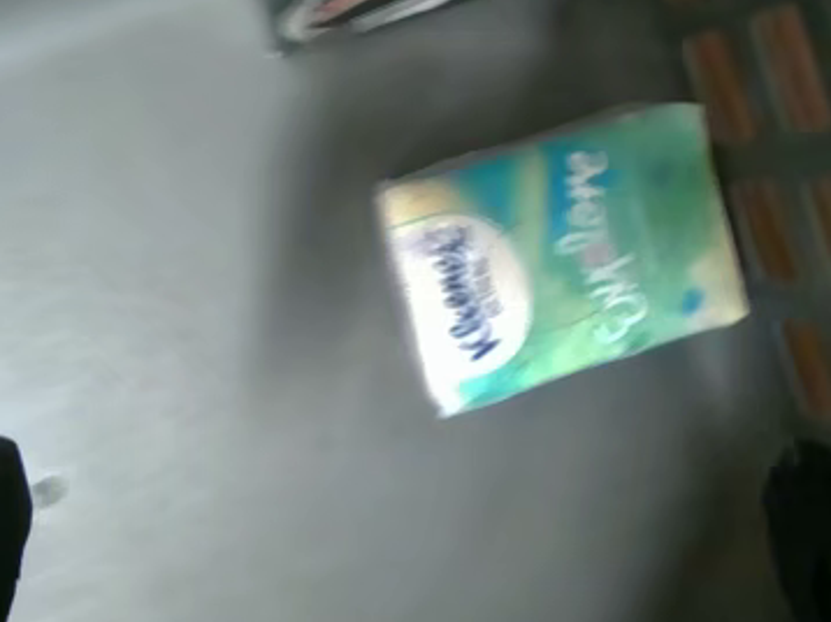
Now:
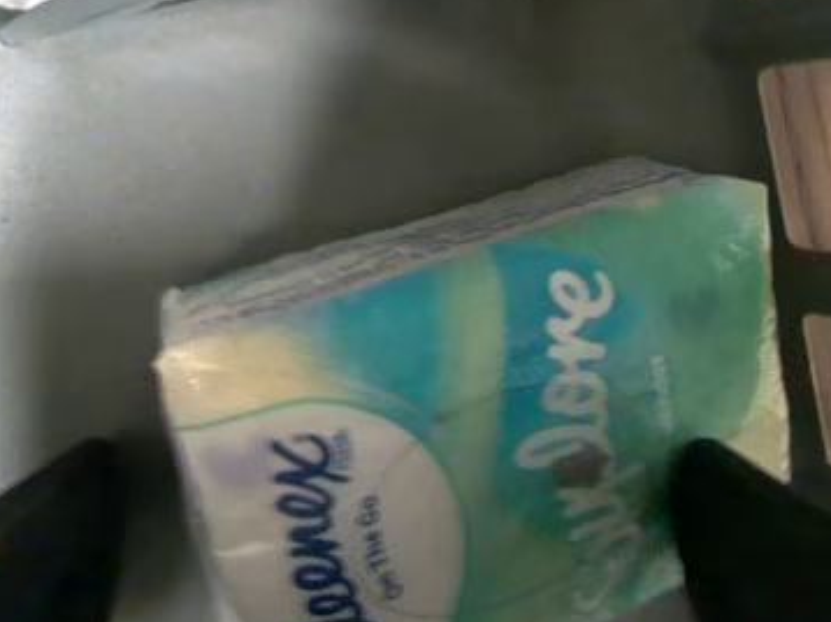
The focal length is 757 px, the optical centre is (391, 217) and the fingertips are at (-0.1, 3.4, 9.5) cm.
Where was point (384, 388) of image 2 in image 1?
[485, 209]
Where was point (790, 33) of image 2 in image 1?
[693, 19]
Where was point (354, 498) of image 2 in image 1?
[473, 262]
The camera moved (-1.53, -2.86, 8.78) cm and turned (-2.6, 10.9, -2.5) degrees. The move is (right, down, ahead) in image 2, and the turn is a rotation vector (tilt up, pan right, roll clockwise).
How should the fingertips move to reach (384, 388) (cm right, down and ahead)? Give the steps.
In image 1: (485, 209)
Lens distortion: small
With the camera's turn undone = (485, 209) rotated by (2.6, -10.9, 2.5) degrees = (341, 176)
Parallax in y = 176 − 388 = -212 px
Pixels from centre = 176 − 217 = -41 px
Depth = (focal length × move down − pixels from centre × move ahead) ÷ parallax = (757 × (-2.86) − (-41) × 8.78) ÷ (-212) = (-2165.02 − (-359.98)) ÷ (-212) = -1805.04 ÷ (-212) = 8.5 cm
Right of the camera = (x − centre x) × depth ÷ focal length = (384 − 391) × 8.5 ÷ 757 = -0.1 cm
Down from the camera = (y − centre y) × depth ÷ focal length = (388 − 217) × 8.5 ÷ 757 = 1.9 cm
Offset = (right, down, depth) − fingertips = (-0.1, 1.9, 8.5) − (-0.1, 3.4, 9.5) = (0.0, -1.5, -1.0) cm
If I closed now, would that point be between the fingertips? maybe
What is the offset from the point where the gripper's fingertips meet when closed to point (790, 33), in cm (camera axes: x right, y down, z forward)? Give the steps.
In image 1: (693, 19)
Lens distortion: small
With the camera's turn undone = (693, 19) rotated by (2.6, -10.9, 2.5) degrees = (547, 4)
Parallax in x = 547 − 790 = -243 px
Pixels from centre = 547 − 391 = 156 px
Depth = (focal length × move right − pixels from centre × move ahead) ÷ parallax = (757 × (-1.53) − 156 × 8.78) ÷ (-243) = (-1158.21 − 1369.68) ÷ (-243) = -2527.89 ÷ (-243) = 10.4 cm
Right of the camera = (x − centre x) × depth ÷ focal length = (790 − 391) × 10.4 ÷ 757 = 5.5 cm
Down from the camera = (y − centre y) × depth ÷ focal length = (33 − 217) × 10.4 ÷ 757 = -2.5 cm
Offset = (right, down, depth) − fingertips = (5.5, -2.5, 10.4) − (-0.1, 3.4, 9.5) = (5.6, -5.9, 0.9) cm
If I closed now, would that point be between the fingertips? no
